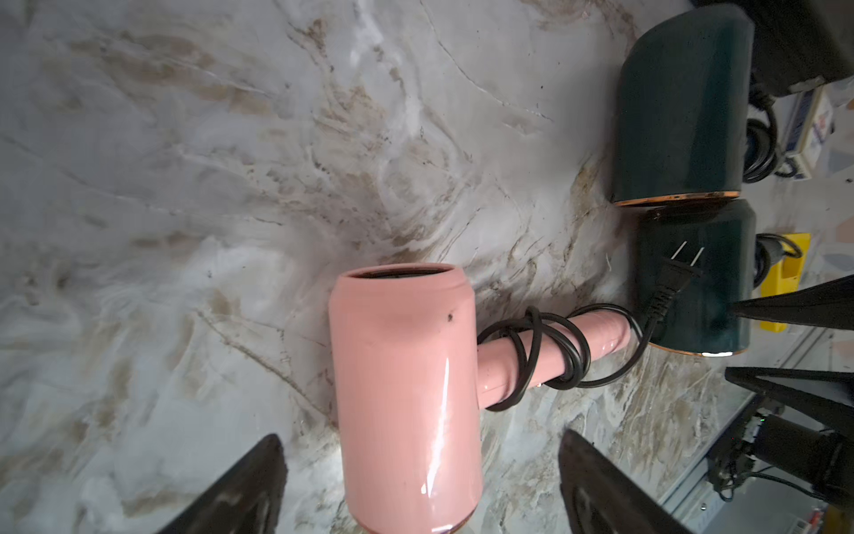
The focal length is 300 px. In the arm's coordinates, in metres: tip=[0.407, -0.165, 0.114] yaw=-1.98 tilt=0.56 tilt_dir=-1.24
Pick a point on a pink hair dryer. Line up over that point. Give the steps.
Pink hair dryer: pixel (416, 375)
Where the gripper would land: (389, 399)
Gap right in the image: about 0.011 m
Gap up in the image: about 0.009 m
Image right, in the arm's axes = (cos(yaw), sin(yaw)) = (cos(-1.98), sin(-1.98)) = (-0.398, -0.917)
Image up, in the arm's axes = (-sin(yaw), cos(yaw)) = (0.917, -0.398)
Move = gap right * image right + gap up * image up = 0.011 * (-0.398, -0.917) + 0.009 * (0.917, -0.398) = (0.004, -0.014) m
New position = tip + move = (0.407, -0.165) + (0.004, -0.014) = (0.411, -0.179) m
Length of the move = sqrt(0.004^2 + (-0.014)^2) = 0.015 m
Lined up before the move (within 0.02 m)? 0.015 < 0.02, so yes
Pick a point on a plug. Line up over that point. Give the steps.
Plug: pixel (677, 271)
Where the gripper would land: (389, 399)
Gap right in the image: about 0.241 m
Gap up in the image: about 0.039 m
Image right, in the arm's axes = (cos(yaw), sin(yaw)) = (cos(-1.98), sin(-1.98)) = (-0.398, -0.917)
Image up, in the arm's axes = (-sin(yaw), cos(yaw)) = (0.917, -0.398)
Move = gap right * image right + gap up * image up = 0.241 * (-0.398, -0.917) + 0.039 * (0.917, -0.398) = (-0.060, -0.237) m
New position = tip + move = (0.407, -0.165) + (-0.060, -0.237) = (0.347, -0.402) m
Length of the move = sqrt((-0.060)^2 + (-0.237)^2) = 0.244 m
Lined up before the move (within 0.02 m)? 0.244 >= 0.02, so no
